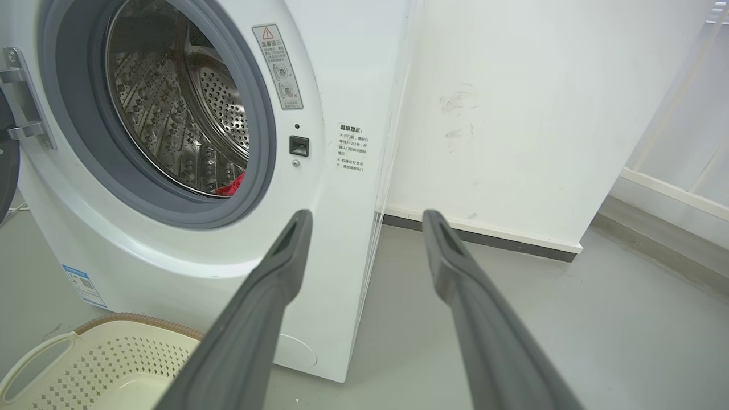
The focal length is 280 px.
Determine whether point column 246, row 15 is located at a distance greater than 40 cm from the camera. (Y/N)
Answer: N
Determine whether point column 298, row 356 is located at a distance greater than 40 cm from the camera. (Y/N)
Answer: Y
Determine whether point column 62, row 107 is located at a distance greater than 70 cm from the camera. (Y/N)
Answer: N
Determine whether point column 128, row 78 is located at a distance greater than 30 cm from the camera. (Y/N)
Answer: Y
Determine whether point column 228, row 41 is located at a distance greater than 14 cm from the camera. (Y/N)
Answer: Y
